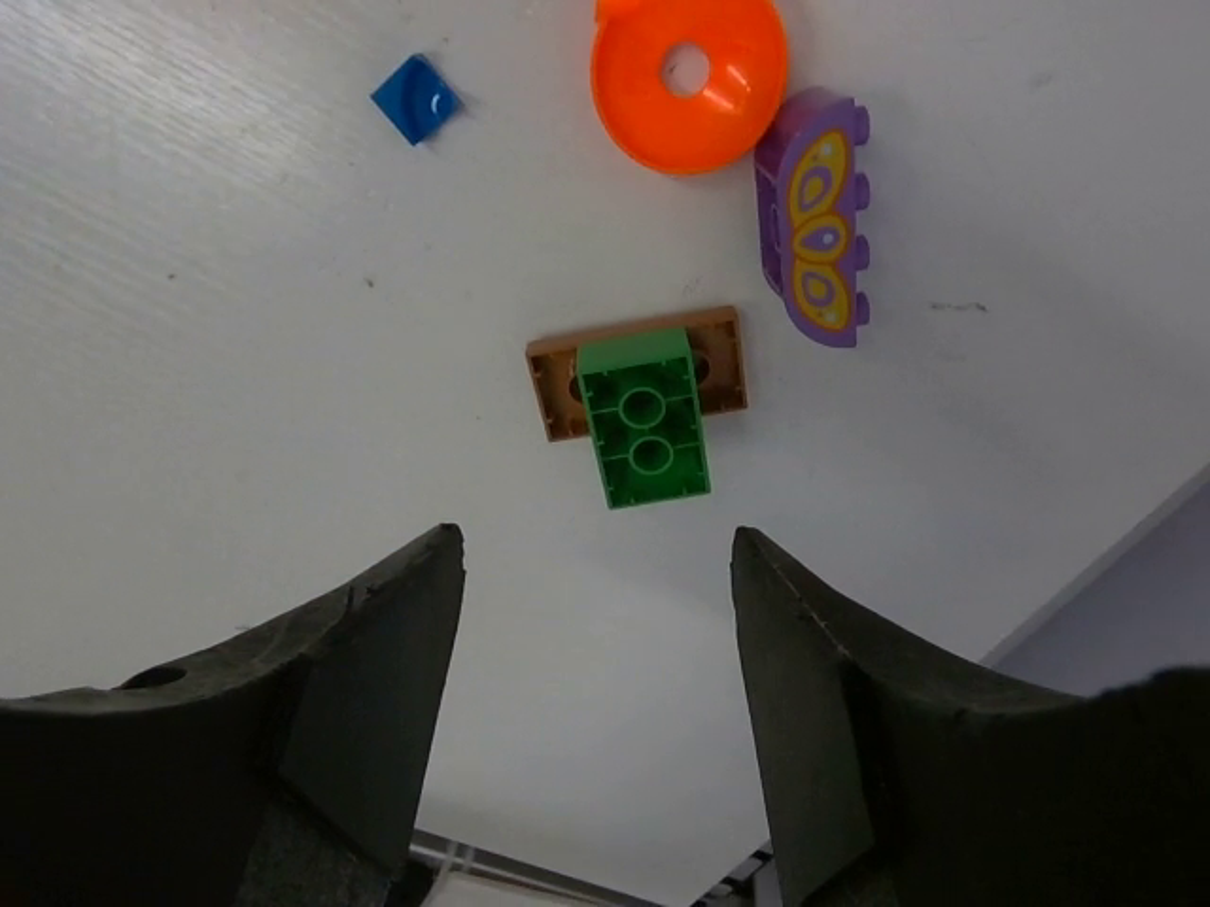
(1) If only a small patch of counter is free, is the tiny blue tile at <418, 102> the worse one to put there rather than the green brick at <636, 378>?
(A) yes
(B) no
Solution: (B)
(2) Suppose a robot drags the tiny blue tile at <418, 102> a little to the right. Relative to the image, is that away from the centre or toward the centre?
(A) toward the centre
(B) away from the centre
Solution: (A)
(3) Printing this photo line by line beginning at the top, would the tiny blue tile at <418, 102> start printing later than the green brick at <636, 378>?
(A) no
(B) yes
Solution: (A)
(4) Which way, left or right in the image, would the purple lego at <813, 193> be shoved if the tiny blue tile at <418, 102> were pushed straight into it?
(A) right
(B) left
Solution: (A)
(5) With y measured downward from the top of the image, whose center has the higher y number, the green brick at <636, 378> or the tiny blue tile at <418, 102>?
(A) the green brick
(B) the tiny blue tile
Solution: (A)
(6) When grasped by the same hand, would the green brick at <636, 378> stick out further from the fingers than the tiny blue tile at <418, 102>?
(A) yes
(B) no
Solution: (A)
